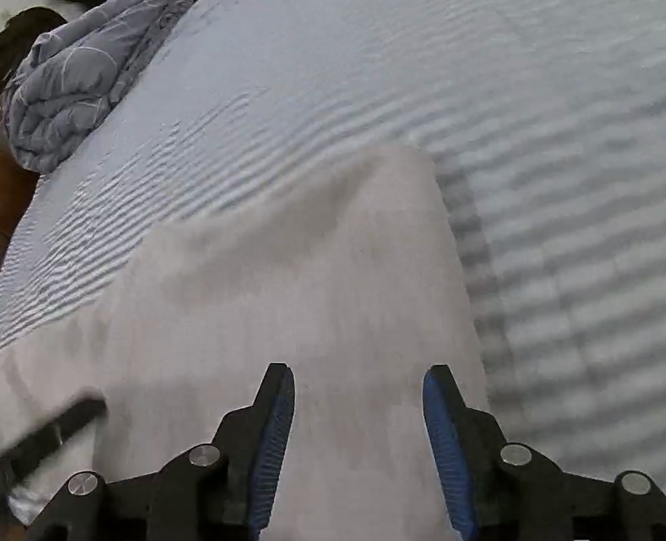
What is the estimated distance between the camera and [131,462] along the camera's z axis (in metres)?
0.250

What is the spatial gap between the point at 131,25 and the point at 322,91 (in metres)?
1.080

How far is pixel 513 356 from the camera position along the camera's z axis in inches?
6.51

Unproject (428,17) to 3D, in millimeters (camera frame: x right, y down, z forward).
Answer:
(87, -236, 331)

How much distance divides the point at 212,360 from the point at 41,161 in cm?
127.6

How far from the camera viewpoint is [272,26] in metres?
0.546

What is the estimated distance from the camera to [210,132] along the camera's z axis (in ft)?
1.482

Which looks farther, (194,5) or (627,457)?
(194,5)

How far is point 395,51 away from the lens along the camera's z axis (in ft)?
1.076

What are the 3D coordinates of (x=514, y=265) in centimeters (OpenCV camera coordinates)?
(8.4, -0.2, 18.1)

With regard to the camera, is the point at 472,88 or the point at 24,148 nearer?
the point at 472,88

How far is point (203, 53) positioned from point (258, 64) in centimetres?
27.9

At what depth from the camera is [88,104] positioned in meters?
0.952

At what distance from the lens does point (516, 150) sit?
208 mm

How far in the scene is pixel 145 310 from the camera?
309 millimetres

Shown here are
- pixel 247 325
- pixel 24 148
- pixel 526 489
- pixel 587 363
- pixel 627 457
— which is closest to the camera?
pixel 526 489

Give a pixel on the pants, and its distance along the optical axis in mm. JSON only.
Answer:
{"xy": [291, 297], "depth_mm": 230}

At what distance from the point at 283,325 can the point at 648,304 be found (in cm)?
18.1
